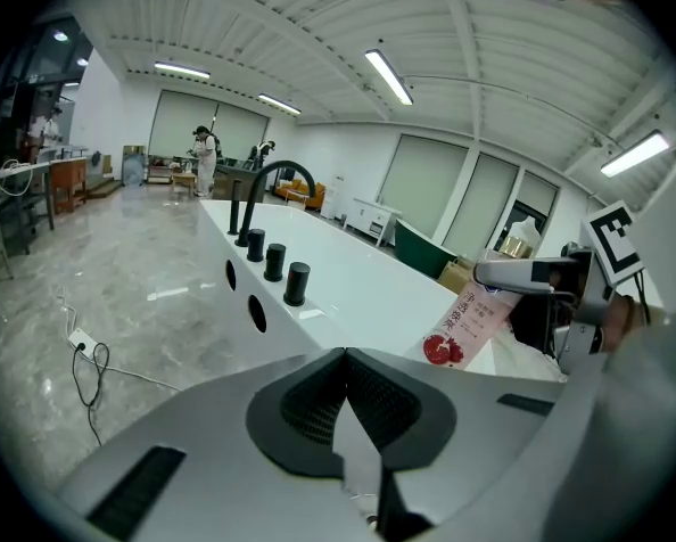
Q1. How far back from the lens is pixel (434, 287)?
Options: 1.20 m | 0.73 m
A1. 0.73 m

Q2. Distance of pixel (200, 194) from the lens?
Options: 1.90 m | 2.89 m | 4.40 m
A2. 2.89 m

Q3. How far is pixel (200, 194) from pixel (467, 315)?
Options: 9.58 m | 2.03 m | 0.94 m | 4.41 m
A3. 4.41 m

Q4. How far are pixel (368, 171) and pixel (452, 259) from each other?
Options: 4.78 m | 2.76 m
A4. 2.76 m

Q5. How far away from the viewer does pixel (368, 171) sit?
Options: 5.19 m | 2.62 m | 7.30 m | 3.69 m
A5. 3.69 m

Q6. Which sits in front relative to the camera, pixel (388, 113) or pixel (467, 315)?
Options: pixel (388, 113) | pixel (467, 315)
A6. pixel (467, 315)

